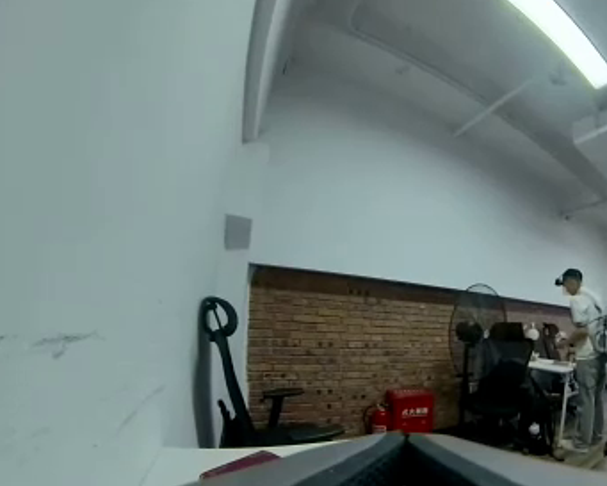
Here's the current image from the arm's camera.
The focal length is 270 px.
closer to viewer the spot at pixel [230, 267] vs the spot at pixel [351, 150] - the spot at pixel [230, 267]
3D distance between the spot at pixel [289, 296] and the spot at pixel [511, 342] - 2.05 metres
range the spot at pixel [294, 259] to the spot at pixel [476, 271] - 1.71 metres
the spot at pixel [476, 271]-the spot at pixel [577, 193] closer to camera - the spot at pixel [476, 271]
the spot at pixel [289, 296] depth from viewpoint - 1.98 metres
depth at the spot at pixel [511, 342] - 1.84 metres
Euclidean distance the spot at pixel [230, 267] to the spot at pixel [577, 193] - 4.64 metres
